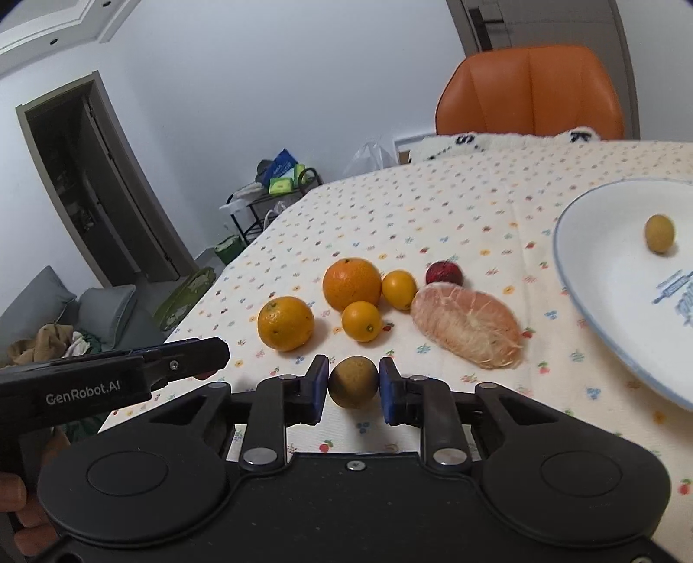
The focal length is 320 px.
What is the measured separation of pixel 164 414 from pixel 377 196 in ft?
1.228

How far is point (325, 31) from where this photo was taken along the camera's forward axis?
1.306 m

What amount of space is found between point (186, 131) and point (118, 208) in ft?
3.698

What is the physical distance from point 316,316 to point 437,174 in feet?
0.891

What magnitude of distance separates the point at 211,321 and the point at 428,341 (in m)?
0.218

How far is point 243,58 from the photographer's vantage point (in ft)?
4.905

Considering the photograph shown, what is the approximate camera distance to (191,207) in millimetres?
2389

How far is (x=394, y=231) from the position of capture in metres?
0.311

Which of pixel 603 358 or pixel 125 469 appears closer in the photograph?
pixel 125 469

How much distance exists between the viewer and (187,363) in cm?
14.0

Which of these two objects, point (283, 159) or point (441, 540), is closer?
point (441, 540)

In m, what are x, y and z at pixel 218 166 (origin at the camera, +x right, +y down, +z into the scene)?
(-0.998, -0.858, 2.064)

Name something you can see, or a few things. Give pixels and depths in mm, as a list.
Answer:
- small brownish-green round fruit (353, 381): 123 mm

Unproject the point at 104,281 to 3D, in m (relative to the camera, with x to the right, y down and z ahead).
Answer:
(-1.853, -0.032, 1.838)

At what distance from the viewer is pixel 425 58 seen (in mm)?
1280

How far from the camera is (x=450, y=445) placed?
0.061 m

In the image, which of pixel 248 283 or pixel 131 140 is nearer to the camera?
pixel 248 283

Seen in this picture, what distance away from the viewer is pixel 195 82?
5.435ft
